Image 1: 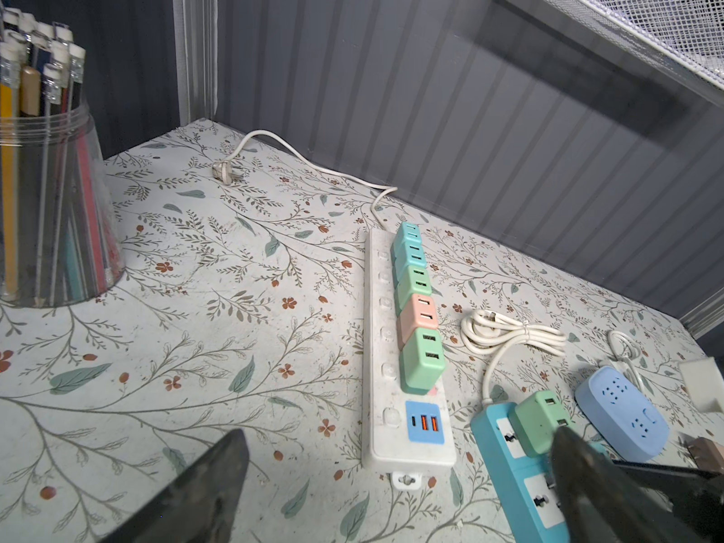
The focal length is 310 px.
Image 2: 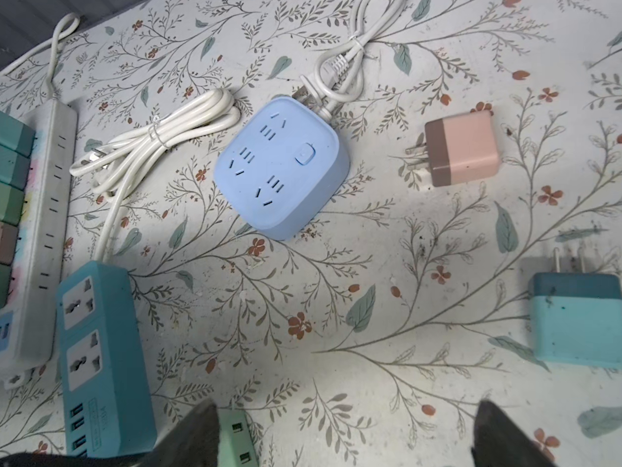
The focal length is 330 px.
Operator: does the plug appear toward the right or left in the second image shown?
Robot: right
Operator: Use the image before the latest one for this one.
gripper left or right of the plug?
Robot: left
